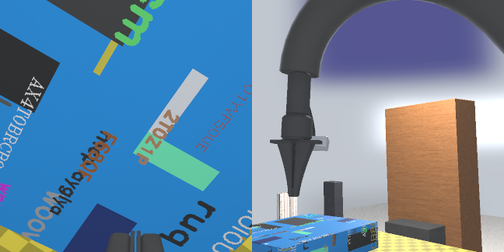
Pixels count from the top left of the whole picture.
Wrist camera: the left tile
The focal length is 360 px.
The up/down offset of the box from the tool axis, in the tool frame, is 0.023 m up.
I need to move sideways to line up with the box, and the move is 0.002 m to the left.
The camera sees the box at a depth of 0.155 m.
